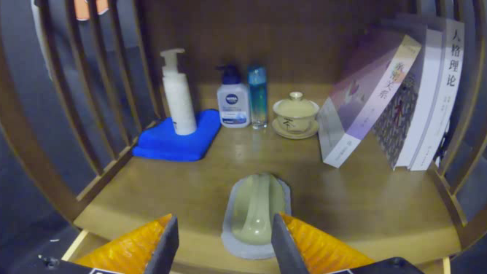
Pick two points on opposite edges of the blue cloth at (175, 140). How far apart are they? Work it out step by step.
Real size ≈ 16.3 cm
Endpoints: (133, 149), (217, 132)
Apparent size = √((217 - 133)² + (149 - 132)²) = 86 px
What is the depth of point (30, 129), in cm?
20.9
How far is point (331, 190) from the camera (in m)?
0.287
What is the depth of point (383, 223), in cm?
21.4
